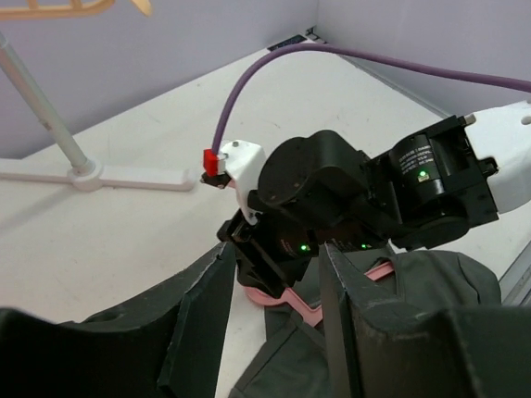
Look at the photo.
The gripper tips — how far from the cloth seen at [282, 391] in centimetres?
35.0
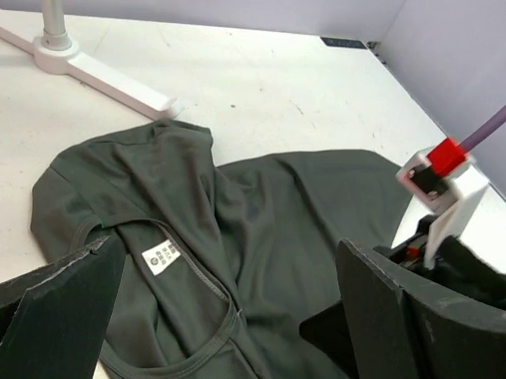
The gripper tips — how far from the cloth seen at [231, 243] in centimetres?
24.1
